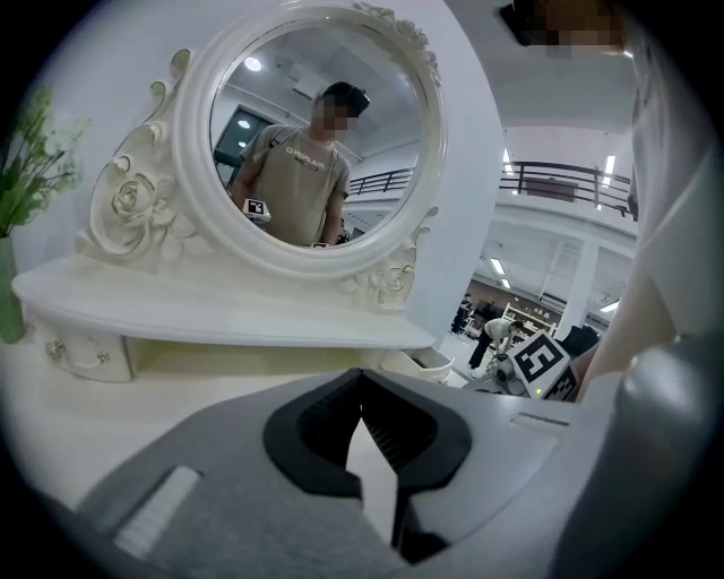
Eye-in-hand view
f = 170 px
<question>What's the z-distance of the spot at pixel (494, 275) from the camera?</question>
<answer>Estimated at 392.4 centimetres.</answer>
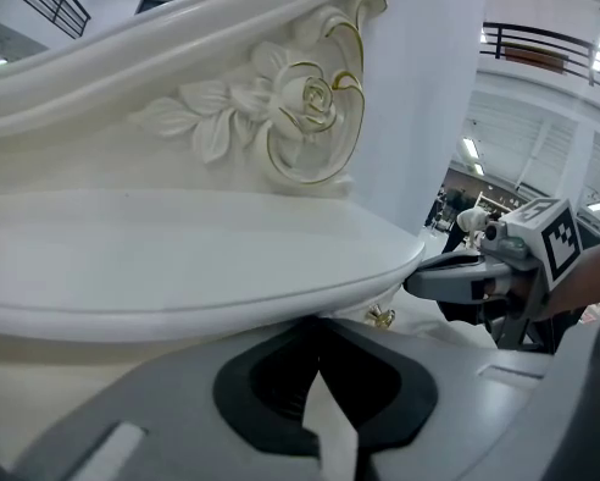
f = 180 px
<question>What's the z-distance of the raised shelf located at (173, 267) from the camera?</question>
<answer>Estimated at 7.0 centimetres.</answer>
